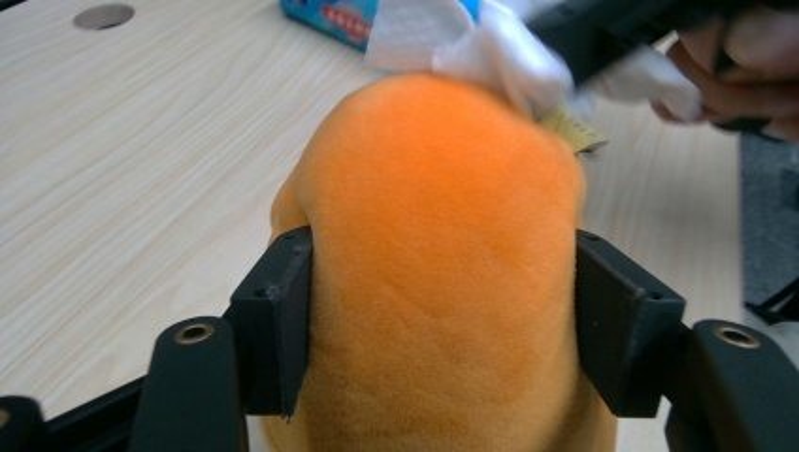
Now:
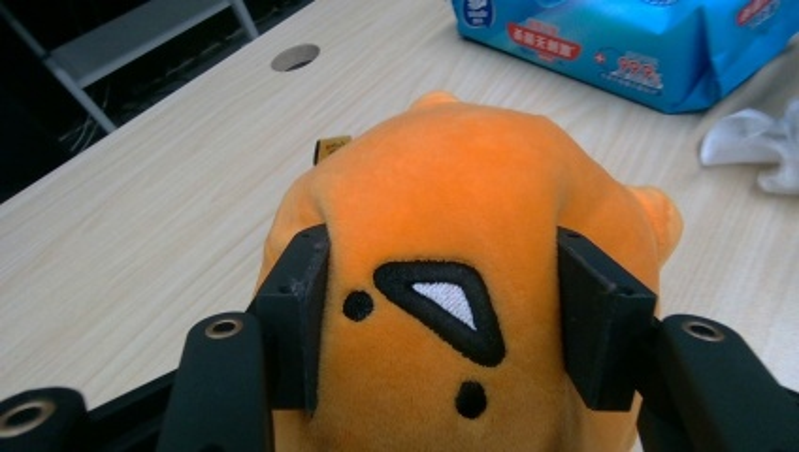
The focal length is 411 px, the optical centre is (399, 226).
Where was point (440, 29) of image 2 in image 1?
[265, 4]
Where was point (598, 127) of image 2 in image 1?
hidden
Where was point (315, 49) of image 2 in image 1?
[129, 11]
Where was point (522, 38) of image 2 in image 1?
[335, 19]
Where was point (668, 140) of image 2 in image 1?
hidden
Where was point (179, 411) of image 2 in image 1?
on the gripper
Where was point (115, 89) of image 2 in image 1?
out of view
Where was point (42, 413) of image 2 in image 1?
on the gripper
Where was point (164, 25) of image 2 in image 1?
out of view
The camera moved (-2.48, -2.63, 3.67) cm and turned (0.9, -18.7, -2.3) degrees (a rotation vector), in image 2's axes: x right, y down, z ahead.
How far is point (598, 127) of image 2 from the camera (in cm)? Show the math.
Match in image 1: hidden, so can't triangulate
Estimated depth ≈ 24.8 cm
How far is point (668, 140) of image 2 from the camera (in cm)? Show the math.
Match in image 1: hidden, so can't triangulate
Estimated depth ≈ 23.0 cm
